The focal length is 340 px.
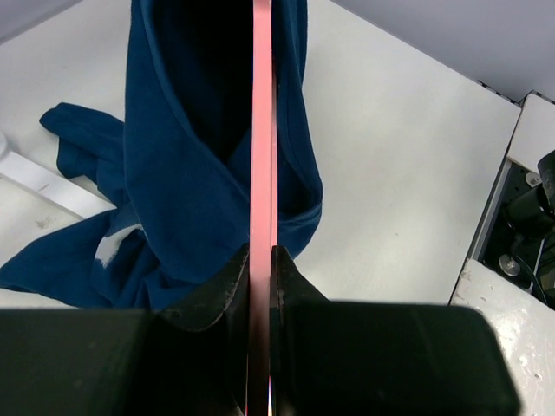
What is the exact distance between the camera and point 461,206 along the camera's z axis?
482 millimetres

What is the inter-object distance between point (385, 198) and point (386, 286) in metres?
0.123

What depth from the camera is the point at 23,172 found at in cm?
38.0

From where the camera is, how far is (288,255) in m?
0.129

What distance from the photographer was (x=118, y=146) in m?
0.402

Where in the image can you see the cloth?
(183, 191)

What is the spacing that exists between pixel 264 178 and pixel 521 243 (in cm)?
48.3

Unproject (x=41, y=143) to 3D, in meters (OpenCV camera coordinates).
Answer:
(-0.291, -0.087, 0.418)

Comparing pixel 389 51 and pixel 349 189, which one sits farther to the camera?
pixel 389 51

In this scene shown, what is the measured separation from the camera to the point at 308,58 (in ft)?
1.854

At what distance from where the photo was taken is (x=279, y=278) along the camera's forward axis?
0.102 metres

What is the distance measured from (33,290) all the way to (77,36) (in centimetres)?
39.0

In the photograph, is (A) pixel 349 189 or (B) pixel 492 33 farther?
(B) pixel 492 33

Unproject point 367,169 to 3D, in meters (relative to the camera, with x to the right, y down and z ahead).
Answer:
(0.133, -0.063, 0.483)

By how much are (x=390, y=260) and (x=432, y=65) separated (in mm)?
404

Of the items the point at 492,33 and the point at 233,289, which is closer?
the point at 233,289

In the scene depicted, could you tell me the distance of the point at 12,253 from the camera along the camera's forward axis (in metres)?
0.358

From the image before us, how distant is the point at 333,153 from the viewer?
48.5cm
